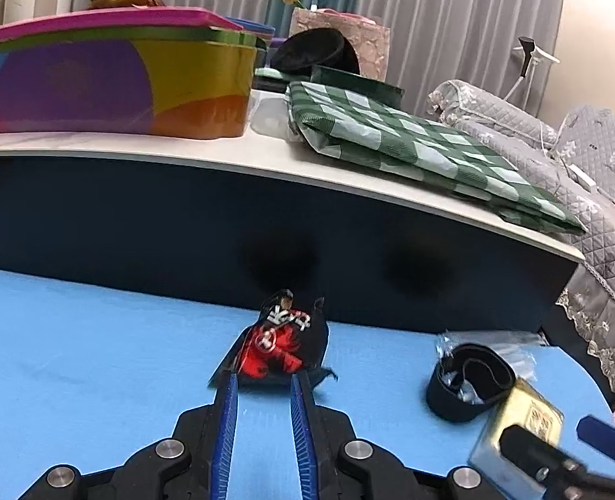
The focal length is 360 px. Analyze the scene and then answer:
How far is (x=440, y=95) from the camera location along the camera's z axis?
4.971 ft

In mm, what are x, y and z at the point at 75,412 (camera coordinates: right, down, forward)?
(-116, 80, 140)

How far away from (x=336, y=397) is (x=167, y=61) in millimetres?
225

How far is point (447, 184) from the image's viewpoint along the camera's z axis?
22.8 centimetres

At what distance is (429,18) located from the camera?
1.67 m

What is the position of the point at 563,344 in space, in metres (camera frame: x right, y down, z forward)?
(0.663, 0.211, 0.720)

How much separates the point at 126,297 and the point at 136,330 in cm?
3.3

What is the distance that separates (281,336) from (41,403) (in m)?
0.14

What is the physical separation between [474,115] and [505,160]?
4.334 feet

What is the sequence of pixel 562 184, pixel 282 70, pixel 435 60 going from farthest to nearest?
pixel 435 60 > pixel 562 184 > pixel 282 70

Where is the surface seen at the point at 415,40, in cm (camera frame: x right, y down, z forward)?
(64.1, -120.5, 173.7)

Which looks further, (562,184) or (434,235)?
(562,184)

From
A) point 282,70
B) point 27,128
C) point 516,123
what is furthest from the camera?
point 516,123

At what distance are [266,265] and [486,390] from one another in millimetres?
166

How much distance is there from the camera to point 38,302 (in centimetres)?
19.0

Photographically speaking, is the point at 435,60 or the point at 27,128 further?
the point at 435,60

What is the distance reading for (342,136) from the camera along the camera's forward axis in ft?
0.69

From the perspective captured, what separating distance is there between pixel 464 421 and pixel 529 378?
0.10 meters

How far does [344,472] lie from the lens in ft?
0.23

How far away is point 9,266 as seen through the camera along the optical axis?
20.5 centimetres

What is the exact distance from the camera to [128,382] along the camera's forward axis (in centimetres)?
16.5

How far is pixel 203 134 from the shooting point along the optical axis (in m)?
0.22

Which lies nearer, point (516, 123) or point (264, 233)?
point (264, 233)
